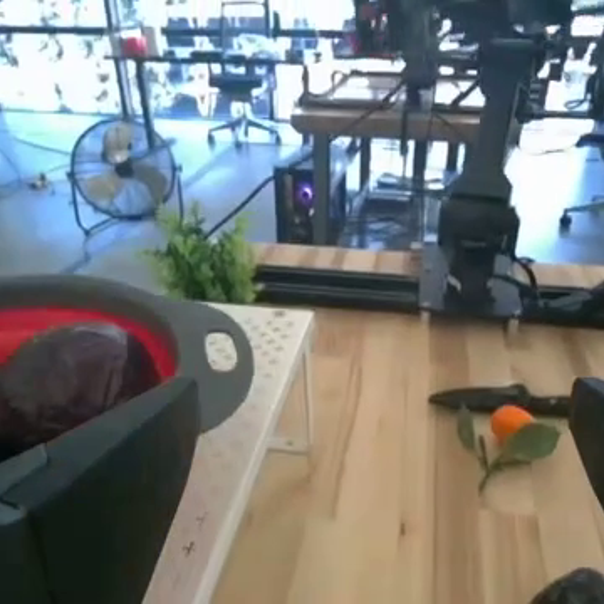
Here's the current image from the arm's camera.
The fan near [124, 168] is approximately 58 cm in width.
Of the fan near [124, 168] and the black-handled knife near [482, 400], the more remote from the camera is the fan.
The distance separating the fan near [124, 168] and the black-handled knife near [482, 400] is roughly 295 cm.
